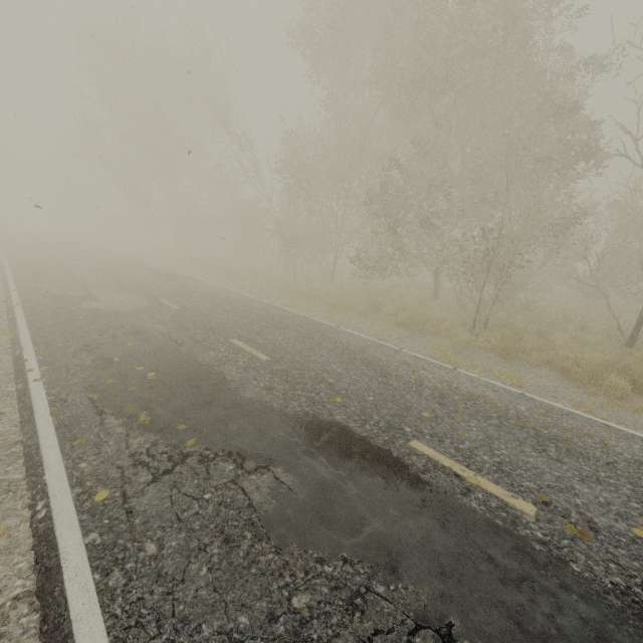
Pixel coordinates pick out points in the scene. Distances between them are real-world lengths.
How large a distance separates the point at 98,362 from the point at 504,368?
9.35 m

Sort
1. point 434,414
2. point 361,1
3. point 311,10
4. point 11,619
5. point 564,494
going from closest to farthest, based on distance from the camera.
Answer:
point 11,619
point 564,494
point 434,414
point 361,1
point 311,10

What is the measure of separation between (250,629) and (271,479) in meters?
1.39

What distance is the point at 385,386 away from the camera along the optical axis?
611 centimetres

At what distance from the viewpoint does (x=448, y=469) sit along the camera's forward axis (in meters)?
3.97

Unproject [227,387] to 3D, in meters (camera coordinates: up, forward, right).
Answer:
(-1.13, 5.54, -1.62)

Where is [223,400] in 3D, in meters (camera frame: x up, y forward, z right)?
(-1.26, 5.13, -1.56)

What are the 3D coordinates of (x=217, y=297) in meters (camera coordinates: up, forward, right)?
(0.91, 12.41, -4.01)

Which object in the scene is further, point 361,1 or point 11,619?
point 361,1

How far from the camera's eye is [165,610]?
7.77ft

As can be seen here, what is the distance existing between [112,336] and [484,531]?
26.3 ft

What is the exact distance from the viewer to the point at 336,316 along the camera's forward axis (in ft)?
38.8

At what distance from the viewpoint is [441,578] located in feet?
8.81

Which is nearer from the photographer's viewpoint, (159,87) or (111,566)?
(111,566)

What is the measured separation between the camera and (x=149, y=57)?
2886 cm

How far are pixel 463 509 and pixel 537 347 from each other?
781 cm

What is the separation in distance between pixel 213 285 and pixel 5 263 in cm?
1099

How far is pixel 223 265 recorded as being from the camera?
70.4 ft

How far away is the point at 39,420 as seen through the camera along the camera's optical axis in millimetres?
4422

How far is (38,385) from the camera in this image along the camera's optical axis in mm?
5297

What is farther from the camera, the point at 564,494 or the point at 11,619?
the point at 564,494

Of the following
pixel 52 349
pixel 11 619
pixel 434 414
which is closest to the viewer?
pixel 11 619
